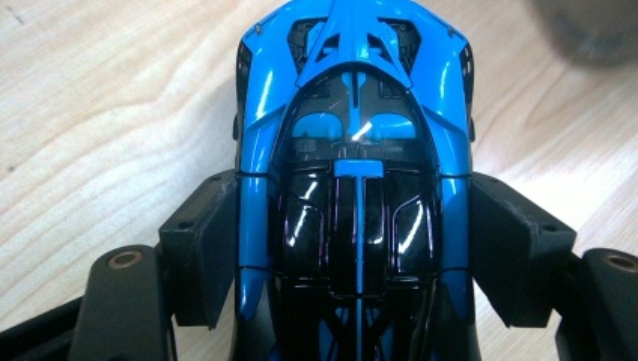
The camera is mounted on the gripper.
1. Find the distance between the surface at <494, 327> and the camera. Tell me briefly.
Its depth is about 13.2 cm.
2. Camera-wise, the surface at <352, 109> or the surface at <0, 238>, which is closer? Tell me briefly.
That would be the surface at <352, 109>.
3. Could you estimate how much farther the surface at <72, 181> is from the camera than the surface at <214, 247>? Tell me briefly.
Roughly 6.6 cm.
4. What is the depth value of the surface at <401, 209>? Tell me briefly.
Roughly 8.1 cm.
5. Is the separation between the surface at <45, 179> and the camera under 30 cm? Yes or no?
Yes
6. How long would a straight line from the surface at <0, 238> to the surface at <401, 209> be? Tell me briefly.
It comes to 16.2 cm.
